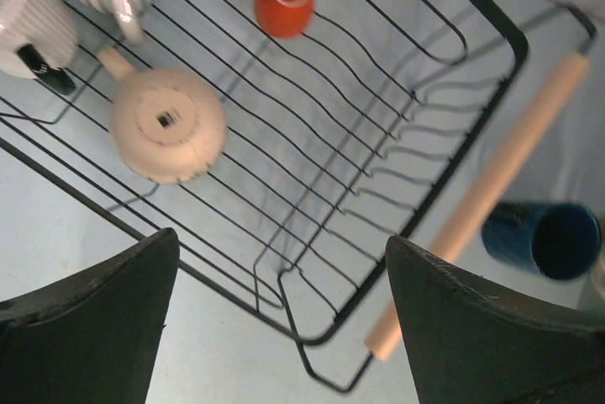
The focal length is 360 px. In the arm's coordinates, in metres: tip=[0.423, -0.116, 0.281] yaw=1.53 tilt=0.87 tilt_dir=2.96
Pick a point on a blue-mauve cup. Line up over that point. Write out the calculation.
Blue-mauve cup: at (555, 223)
Spot straight below the gripper: (242, 214)
Gap right in the picture ≈ 0.371 m
Gap up in the picture ≈ -0.013 m
Picture right, in the arm's axes = (cos(yaw), sin(yaw)) = (cos(1.53), sin(1.53)) = (0.041, 0.999)
Picture up, in the arm's axes = (-sin(yaw), cos(yaw)) = (-0.999, 0.041)
Move = gap right × picture right + gap up × picture up = 0.371 × (0.041, 0.999) + (-0.013) × (-0.999, 0.041) = (0.028, 0.370) m
New position = tip + move = (0.423, -0.116) + (0.028, 0.370) = (0.451, 0.254) m
Distance to move = √(0.028² + 0.370²) = 0.371 m
Lined up already (within 0.02 m)? 0.371 ≥ 0.02, so no
